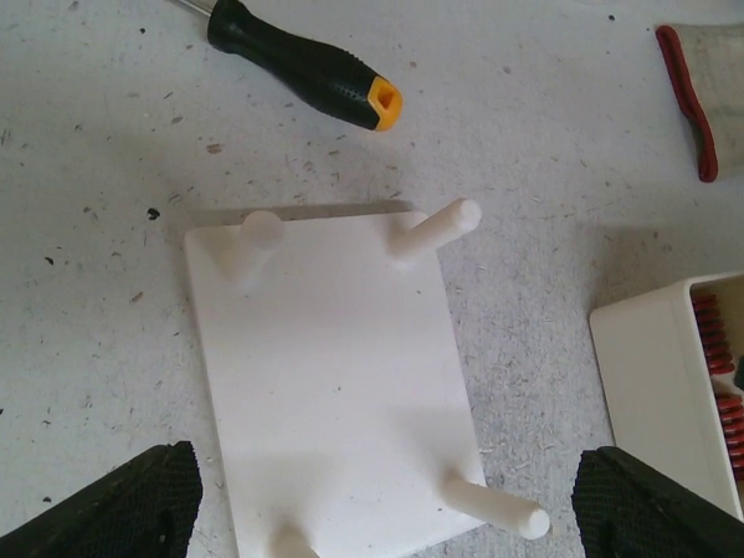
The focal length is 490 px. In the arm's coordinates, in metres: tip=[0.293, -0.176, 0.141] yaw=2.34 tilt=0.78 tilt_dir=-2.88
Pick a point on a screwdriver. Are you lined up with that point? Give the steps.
Screwdriver: at (322, 73)
Where the gripper would land if it went straight down: (270, 441)
Error right in the picture ≈ 0.013 m
Error up in the picture ≈ 0.169 m
Picture right, in the arm's axes = (cos(yaw), sin(yaw)) = (cos(2.34), sin(2.34)) = (-0.696, 0.718)
Picture up, in the arm's axes = (-sin(yaw), cos(yaw)) = (-0.718, -0.696)
Move = error right × picture right + error up × picture up = 0.013 × (-0.696, 0.718) + 0.169 × (-0.718, -0.696) = (-0.130, -0.108) m
New position = tip + move = (0.293, -0.176) + (-0.130, -0.108) = (0.163, -0.284) m
Distance to move = √((-0.130)² + (-0.108)²) = 0.169 m
Lined up (within 0.02 m)? 0.169 ≥ 0.02, so no
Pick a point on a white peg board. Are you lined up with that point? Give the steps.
White peg board: at (344, 421)
Where the gripper would land if it went straight down: (270, 441)
Error right in the picture ≈ 0.032 m
Error up in the picture ≈ 0.008 m
Picture right, in the arm's axes = (cos(yaw), sin(yaw)) = (cos(2.34), sin(2.34)) = (-0.696, 0.718)
Picture up, in the arm's axes = (-sin(yaw), cos(yaw)) = (-0.718, -0.696)
Move = error right × picture right + error up × picture up = 0.032 × (-0.696, 0.718) + 0.008 × (-0.718, -0.696) = (-0.028, 0.017) m
New position = tip + move = (0.293, -0.176) + (-0.028, 0.017) = (0.265, -0.159) m
Distance to move = √((-0.028)² + 0.017²) = 0.033 m
Lined up (within 0.02 m)? 0.033 ≥ 0.02, so no
